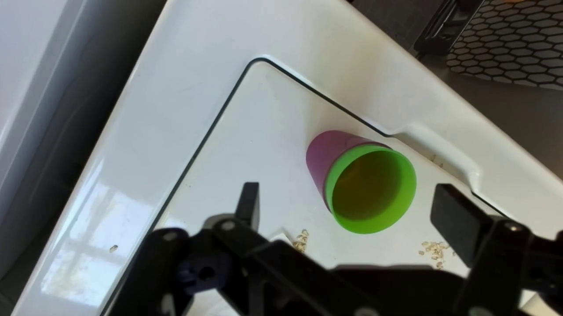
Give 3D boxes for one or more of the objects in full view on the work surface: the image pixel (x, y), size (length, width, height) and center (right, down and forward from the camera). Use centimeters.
green cup: [367, 185]; [8.1, 7.6, 10.2]; [6.7, 1.1, 31.2] cm

